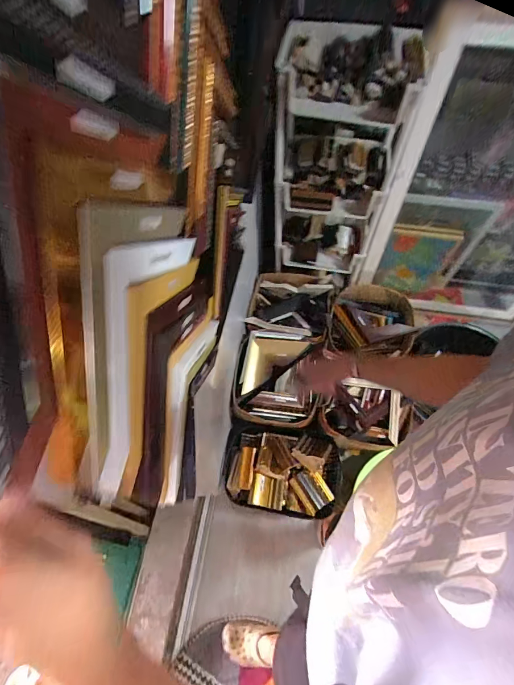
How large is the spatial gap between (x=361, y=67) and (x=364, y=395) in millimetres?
906

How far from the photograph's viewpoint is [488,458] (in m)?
0.240

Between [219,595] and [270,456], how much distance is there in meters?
0.546

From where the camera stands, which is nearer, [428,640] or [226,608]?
[428,640]

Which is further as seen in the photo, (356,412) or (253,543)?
(253,543)

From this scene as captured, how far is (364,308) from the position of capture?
4.699 feet

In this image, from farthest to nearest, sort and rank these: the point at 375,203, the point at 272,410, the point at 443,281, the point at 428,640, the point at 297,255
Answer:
the point at 443,281
the point at 297,255
the point at 272,410
the point at 375,203
the point at 428,640

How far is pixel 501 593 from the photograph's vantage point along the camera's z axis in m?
0.167

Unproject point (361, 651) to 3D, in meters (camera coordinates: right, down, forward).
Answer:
(0.099, 0.292, 0.339)

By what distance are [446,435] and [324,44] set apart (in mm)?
955

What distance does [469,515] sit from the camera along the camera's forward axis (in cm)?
22.8

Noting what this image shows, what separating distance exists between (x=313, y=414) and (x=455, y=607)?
1.035 meters

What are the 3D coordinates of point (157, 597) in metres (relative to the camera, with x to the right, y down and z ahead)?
(-0.329, 0.842, 1.185)

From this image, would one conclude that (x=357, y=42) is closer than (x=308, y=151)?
Yes

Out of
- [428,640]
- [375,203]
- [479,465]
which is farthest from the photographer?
[375,203]

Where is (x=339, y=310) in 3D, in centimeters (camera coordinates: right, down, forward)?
(31.3, -12.2, 137.1)

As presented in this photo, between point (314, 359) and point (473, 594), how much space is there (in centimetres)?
106.1

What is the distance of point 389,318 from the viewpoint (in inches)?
55.33

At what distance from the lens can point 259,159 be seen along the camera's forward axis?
965 millimetres

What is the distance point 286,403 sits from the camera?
1200 mm

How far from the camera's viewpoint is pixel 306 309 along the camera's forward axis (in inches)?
55.51

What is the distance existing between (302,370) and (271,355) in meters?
0.122

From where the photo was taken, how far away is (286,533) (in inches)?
52.82
